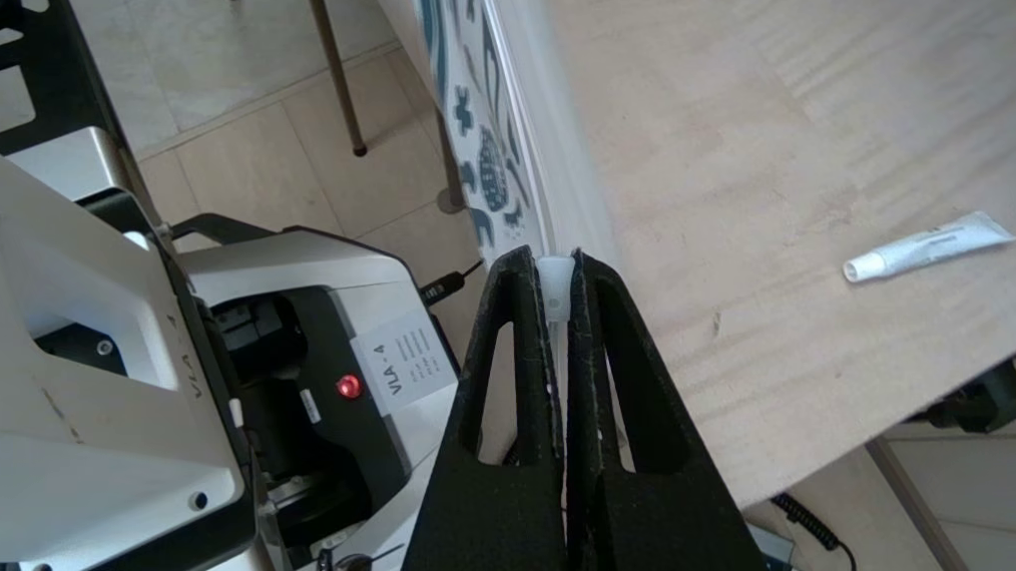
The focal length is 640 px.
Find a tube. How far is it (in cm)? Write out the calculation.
Location: (929, 245)
Endpoints: (843, 270), (999, 225)
Span in pixels = sqrt((999 - 843)**2 + (270 - 225)**2) = 162 px
True span ~ 6.8 cm
Distance from the camera = focal length * true span / span in pixels = 640 * 6.8 / 162 = 26.9 cm
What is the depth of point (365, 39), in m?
1.189
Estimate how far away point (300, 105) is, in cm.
116.6
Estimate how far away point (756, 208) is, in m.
0.275
